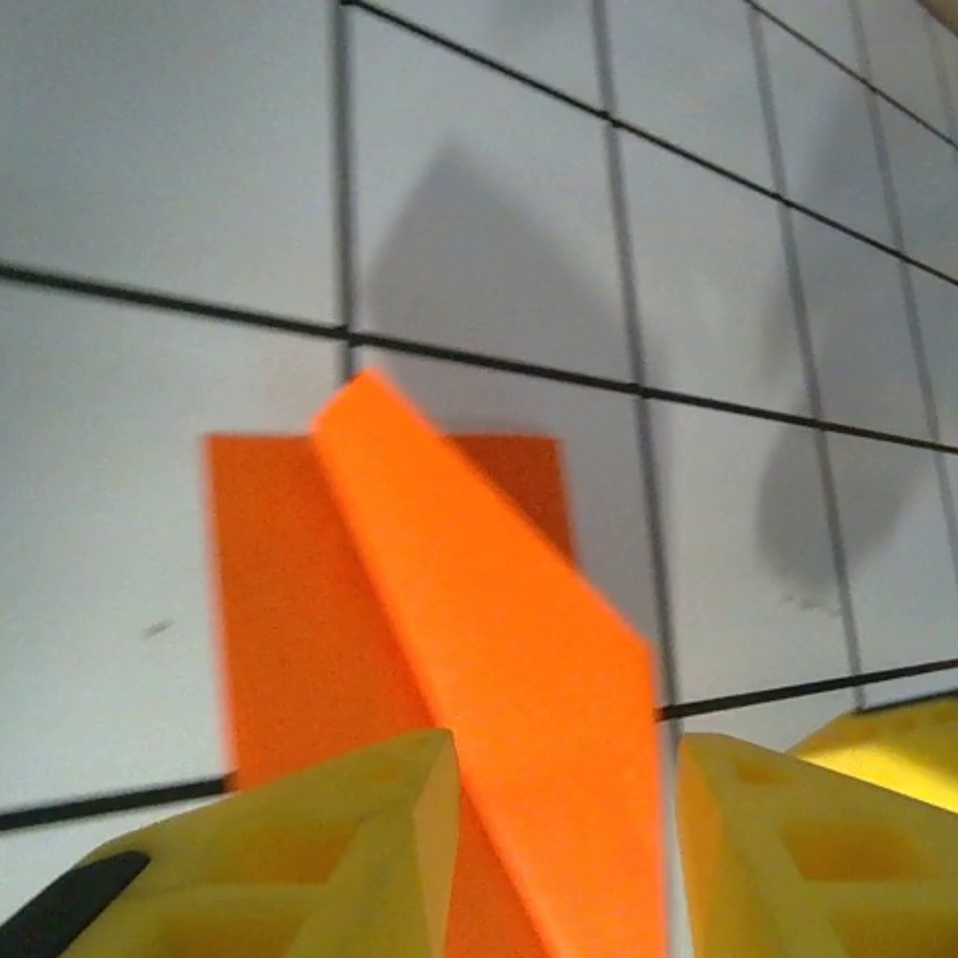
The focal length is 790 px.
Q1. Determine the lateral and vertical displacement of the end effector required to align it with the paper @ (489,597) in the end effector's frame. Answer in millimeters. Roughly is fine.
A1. Left by 16 millimetres / down by 30 millimetres.

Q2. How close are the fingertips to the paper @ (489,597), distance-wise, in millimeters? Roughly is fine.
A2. 86 millimetres.

